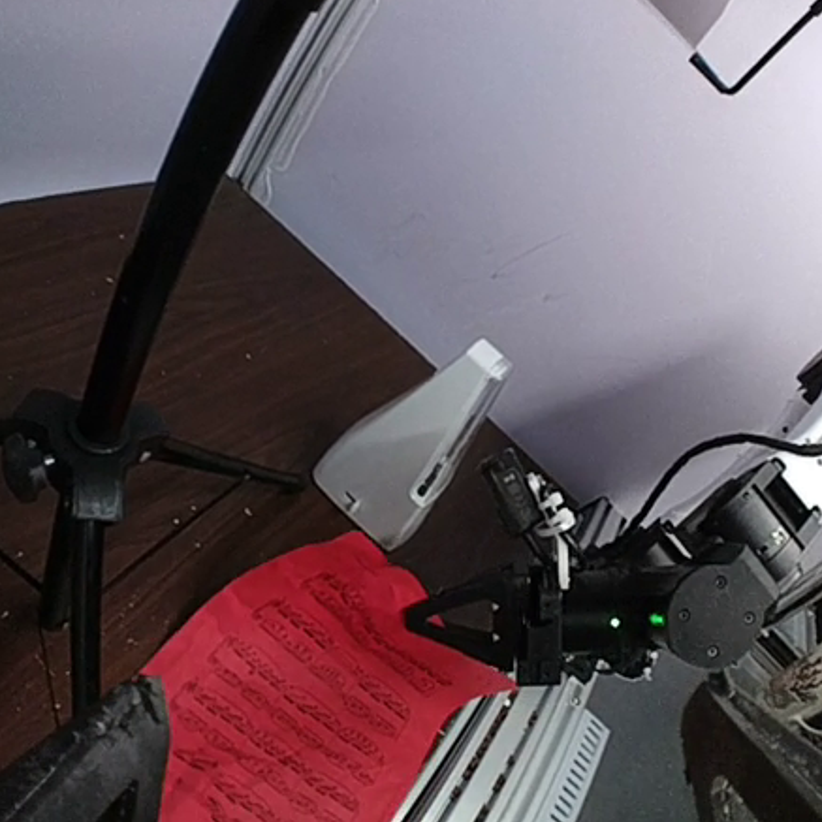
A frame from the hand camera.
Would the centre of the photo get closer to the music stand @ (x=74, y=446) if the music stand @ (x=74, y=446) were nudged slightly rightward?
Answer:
Yes.
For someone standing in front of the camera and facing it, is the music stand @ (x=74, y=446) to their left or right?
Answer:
Right.
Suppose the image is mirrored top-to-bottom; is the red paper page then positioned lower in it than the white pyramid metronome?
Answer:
No.
